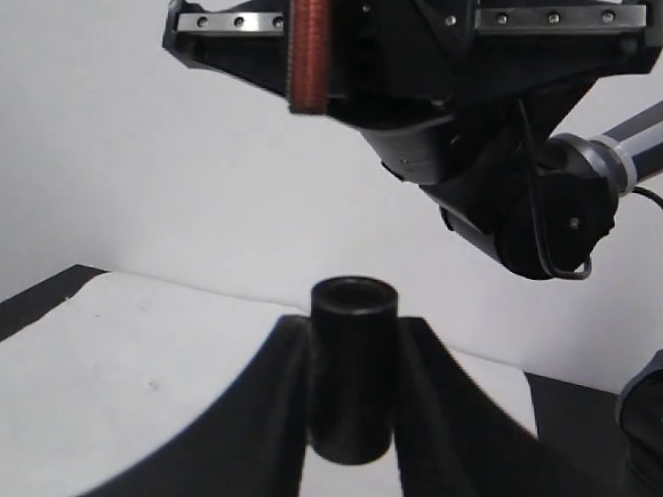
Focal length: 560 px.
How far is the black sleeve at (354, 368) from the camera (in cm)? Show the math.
Real size ≈ 3.4 cm
Opposite edges: (354, 277), (354, 464)
Size in pixels = 464 - 277 = 187 px
Depth = focal length × real size / size in pixels = 560 × 3.4 / 187 = 10.2 cm
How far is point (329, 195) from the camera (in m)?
0.712
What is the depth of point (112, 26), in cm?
68.3
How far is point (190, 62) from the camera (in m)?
0.209
